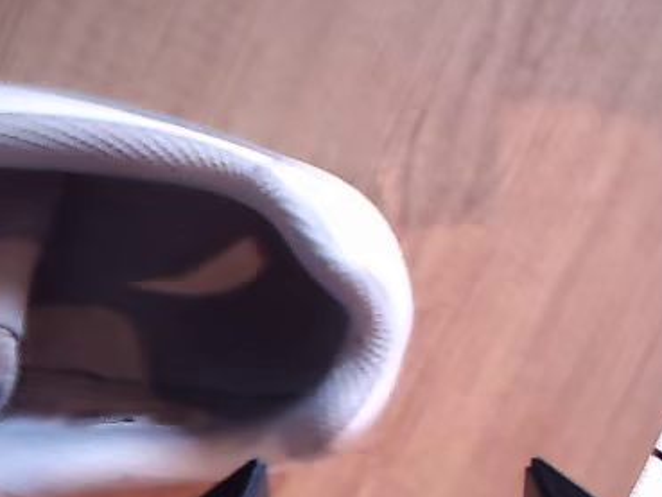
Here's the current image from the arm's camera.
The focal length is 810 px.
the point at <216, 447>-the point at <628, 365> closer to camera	the point at <216, 447>
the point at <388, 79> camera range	251 mm
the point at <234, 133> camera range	248 mm
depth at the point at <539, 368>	261 mm
